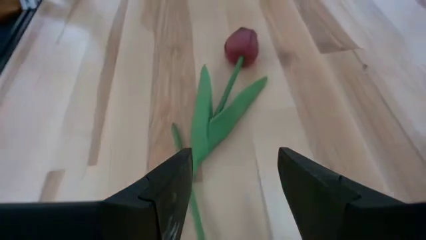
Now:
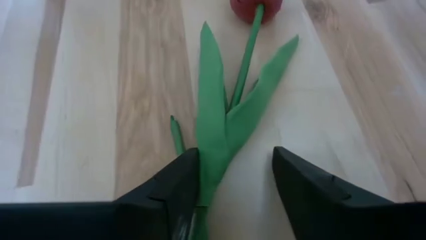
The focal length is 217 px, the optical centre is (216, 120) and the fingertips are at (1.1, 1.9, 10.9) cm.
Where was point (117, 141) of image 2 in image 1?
[149, 140]
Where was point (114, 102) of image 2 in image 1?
[148, 115]
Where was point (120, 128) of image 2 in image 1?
[151, 132]
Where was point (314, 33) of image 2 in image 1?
[282, 73]
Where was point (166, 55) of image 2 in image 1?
[181, 87]
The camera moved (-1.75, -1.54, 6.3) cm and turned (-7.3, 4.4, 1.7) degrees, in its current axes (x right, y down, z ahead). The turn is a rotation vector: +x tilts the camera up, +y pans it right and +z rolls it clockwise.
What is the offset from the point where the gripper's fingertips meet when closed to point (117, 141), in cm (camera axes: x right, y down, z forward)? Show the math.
In image 1: (149, 140)
Lens distortion: small
Without the rotation = (149, 140) rotated by (7.3, -4.4, -1.7) degrees = (131, 115)
Shift in y = 115 - 141 = -26 px
Pixels from centre = 115 - 120 = -5 px
Depth = (focal length · move down - pixels from centre · move ahead) / shift = (217 · (-1.54) - (-5) · 6.3) / (-26) = (-334.18 - (-31.5)) / (-26) = -302.68 / (-26) = 11.6 cm
Right of the camera = (x - centre x) · depth / focal length = (117 - 216) · 11.6 / 217 = -5.3 cm
Down from the camera = (y - centre y) · depth / focal length = (141 - 120) · 11.6 / 217 = 1.1 cm
From the fingertips = (right, down, depth) - fingertips = (-5.3, 1.1, 11.6) - (1.1, 1.9, 10.9) = (-6.4, -0.8, 0.7) cm
Between the fingers? no
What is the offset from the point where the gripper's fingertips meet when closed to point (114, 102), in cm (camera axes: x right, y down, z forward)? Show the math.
In image 1: (148, 115)
Lens distortion: small
Without the rotation = (148, 115) rotated by (7.3, -4.4, -1.7) degrees = (128, 89)
Shift in x = 128 - 114 = 14 px
Pixels from centre = 128 - 216 = -88 px
Depth = (focal length · move right - pixels from centre · move ahead) / shift = (217 · (-1.75) - (-88) · 6.3) / 14 = (-379.75 - (-554.4)) / 14 = 174.65 / 14 = 12.5 cm
Right of the camera = (x - centre x) · depth / focal length = (114 - 216) · 12.5 / 217 = -5.9 cm
Down from the camera = (y - centre y) · depth / focal length = (102 - 120) · 12.5 / 217 = -1.0 cm
From the fingertips = (right, down, depth) - fingertips = (-5.9, -1.0, 12.5) - (1.1, 1.9, 10.9) = (-7.0, -2.9, 1.6) cm
Between the fingers? no
